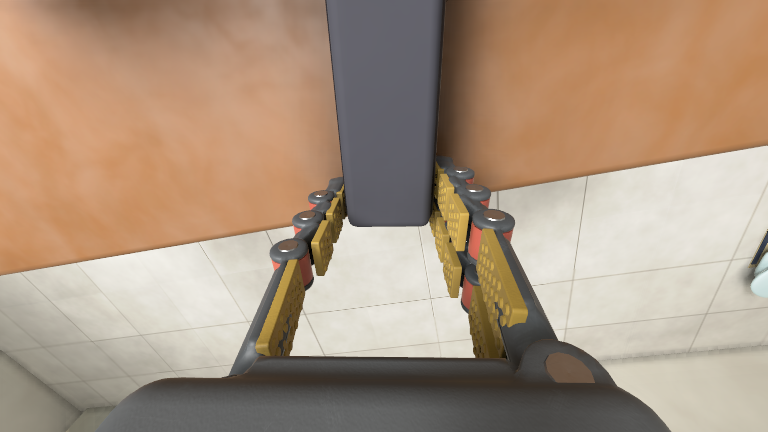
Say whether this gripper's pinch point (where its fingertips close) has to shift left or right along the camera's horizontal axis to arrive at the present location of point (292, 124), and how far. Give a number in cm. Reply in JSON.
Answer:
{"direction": "left", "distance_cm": 6.2}

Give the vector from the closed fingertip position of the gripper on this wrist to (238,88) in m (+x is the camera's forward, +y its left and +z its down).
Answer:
(0.000, 0.092, -0.069)

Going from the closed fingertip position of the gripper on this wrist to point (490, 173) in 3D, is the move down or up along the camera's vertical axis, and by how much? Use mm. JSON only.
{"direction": "up", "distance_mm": 21}

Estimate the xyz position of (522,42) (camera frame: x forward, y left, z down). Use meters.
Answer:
(0.153, -0.076, -0.095)

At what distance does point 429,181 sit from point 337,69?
65 millimetres

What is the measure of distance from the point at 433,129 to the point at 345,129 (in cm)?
4.0

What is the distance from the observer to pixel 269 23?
0.153 m

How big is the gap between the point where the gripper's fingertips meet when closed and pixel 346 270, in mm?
1067

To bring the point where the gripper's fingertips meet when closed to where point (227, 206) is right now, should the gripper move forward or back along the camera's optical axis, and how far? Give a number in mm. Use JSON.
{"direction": "forward", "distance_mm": 39}

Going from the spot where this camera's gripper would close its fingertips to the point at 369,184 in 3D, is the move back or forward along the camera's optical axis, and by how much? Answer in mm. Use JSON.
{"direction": "back", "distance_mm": 30}

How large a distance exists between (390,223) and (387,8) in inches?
3.67

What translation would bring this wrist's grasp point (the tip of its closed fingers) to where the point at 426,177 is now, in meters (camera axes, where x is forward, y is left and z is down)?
(-0.032, -0.018, -0.011)

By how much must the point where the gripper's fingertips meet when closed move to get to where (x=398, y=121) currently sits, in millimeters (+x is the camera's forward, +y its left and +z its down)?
(-45, -3, -34)

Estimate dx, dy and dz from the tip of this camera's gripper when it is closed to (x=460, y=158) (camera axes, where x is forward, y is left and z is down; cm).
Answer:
(1.6, -4.8, -3.0)

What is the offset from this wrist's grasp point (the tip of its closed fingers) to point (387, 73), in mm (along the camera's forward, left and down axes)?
(-54, 2, -51)

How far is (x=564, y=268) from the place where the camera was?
1154mm

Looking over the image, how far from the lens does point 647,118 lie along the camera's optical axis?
6.68 inches

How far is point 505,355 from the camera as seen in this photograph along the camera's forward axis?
0.235 feet

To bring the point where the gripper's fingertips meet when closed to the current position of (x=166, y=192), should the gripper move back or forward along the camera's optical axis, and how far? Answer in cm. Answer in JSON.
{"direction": "forward", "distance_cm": 3.5}

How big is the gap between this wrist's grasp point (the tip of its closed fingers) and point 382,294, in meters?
1.144
